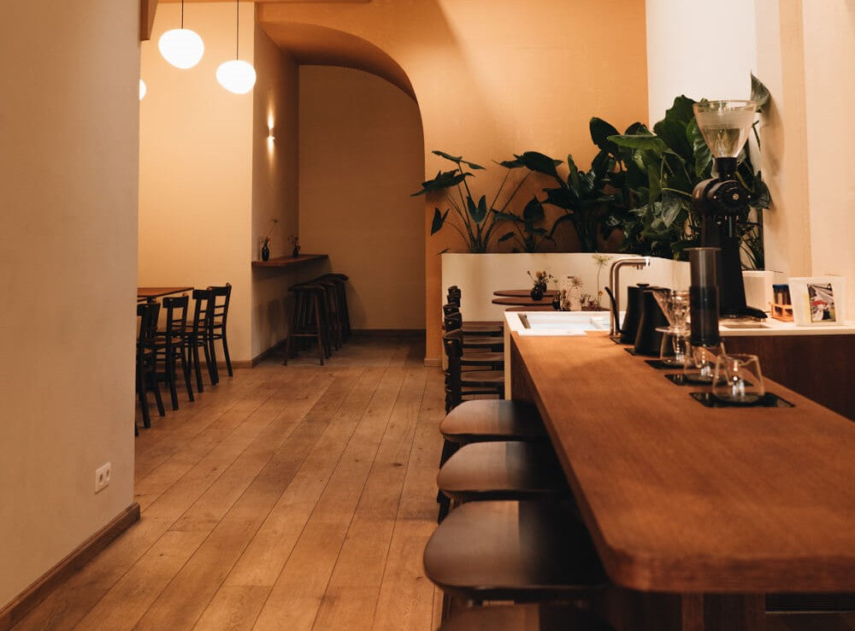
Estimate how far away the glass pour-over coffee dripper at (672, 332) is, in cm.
196.4
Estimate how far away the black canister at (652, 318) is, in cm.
216.6
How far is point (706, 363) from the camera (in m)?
1.797
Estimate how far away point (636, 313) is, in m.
2.346
